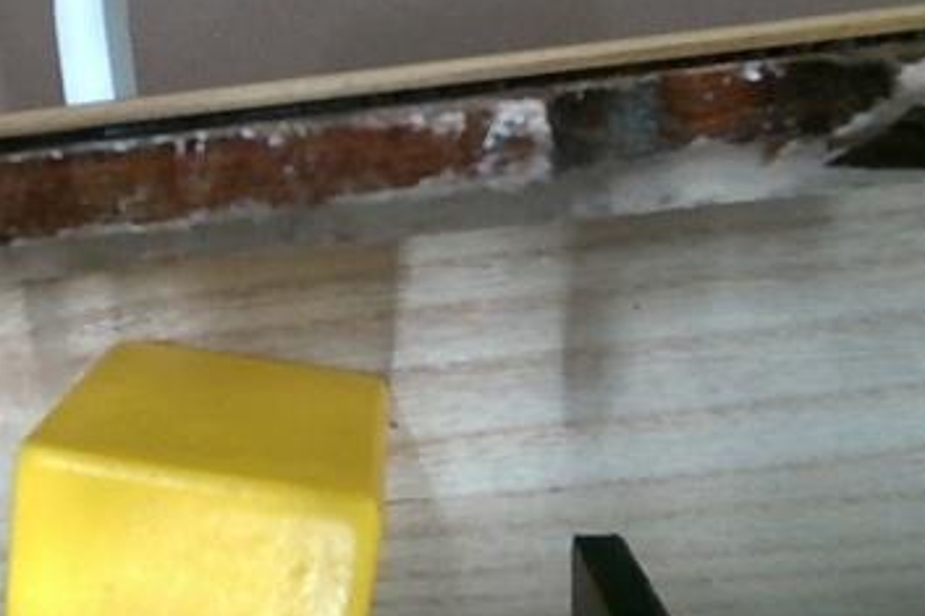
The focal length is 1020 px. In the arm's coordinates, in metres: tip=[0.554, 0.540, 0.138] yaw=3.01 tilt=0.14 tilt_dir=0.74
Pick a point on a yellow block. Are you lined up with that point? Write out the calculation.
Yellow block: pixel (197, 491)
Spot straight below the gripper: (275, 556)
Error right in the picture ~ -0.006 m
Error up in the picture ~ 0.027 m
Picture right, in the arm's axes = (cos(yaw), sin(yaw)) = (cos(3.01), sin(3.01)) = (-0.991, 0.131)
Picture up, in the arm's axes = (-sin(yaw), cos(yaw)) = (-0.131, -0.991)
Move = error right * picture right + error up * picture up = -0.006 * (-0.991, 0.131) + 0.027 * (-0.131, -0.991) = (0.002, -0.028) m
New position = tip + move = (0.554, 0.540) + (0.002, -0.028) = (0.556, 0.512) m
Length of the move = sqrt(0.002**2 + (-0.028)**2) = 0.028 m
Lined up (within 0.02 m)? 0.028 >= 0.02, so no
